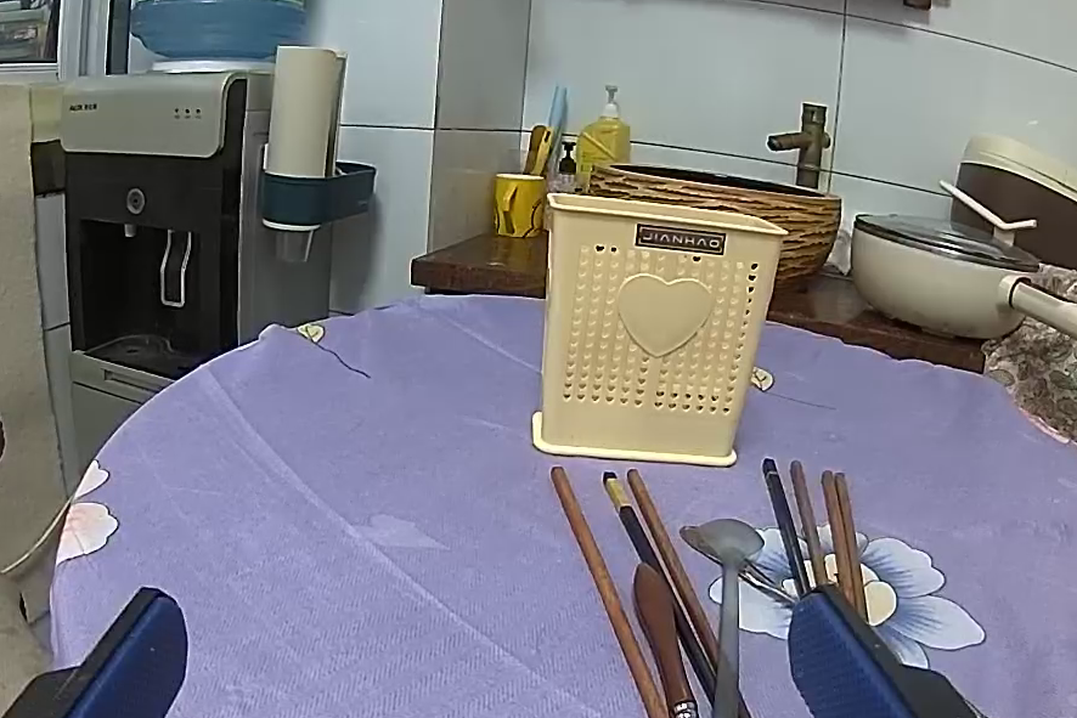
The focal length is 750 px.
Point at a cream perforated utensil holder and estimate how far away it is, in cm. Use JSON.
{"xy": [655, 297], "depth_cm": 42.5}
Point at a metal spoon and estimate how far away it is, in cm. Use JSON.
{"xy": [729, 543], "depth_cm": 35.8}
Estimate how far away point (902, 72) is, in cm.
111.0
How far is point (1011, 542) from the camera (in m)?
0.355
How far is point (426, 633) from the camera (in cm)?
29.1
